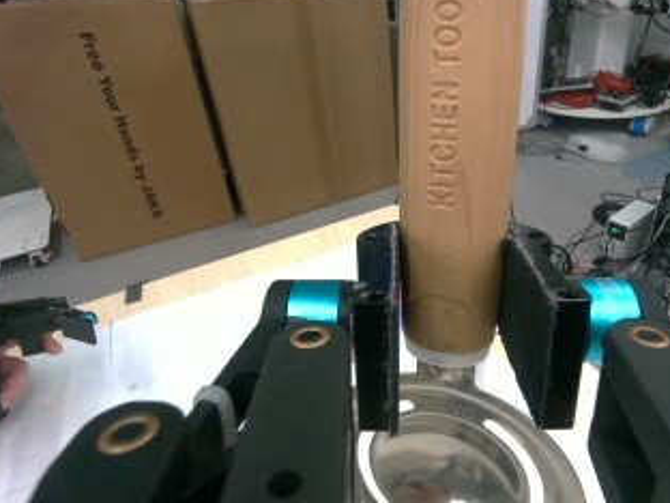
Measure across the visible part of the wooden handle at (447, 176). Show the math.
Real size: about 2.2 cm
Edges: (402, 176), (512, 176)
Apparent size = 512 - 402 = 110 px
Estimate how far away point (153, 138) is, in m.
1.782
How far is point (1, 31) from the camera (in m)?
1.436
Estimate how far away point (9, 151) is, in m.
2.514
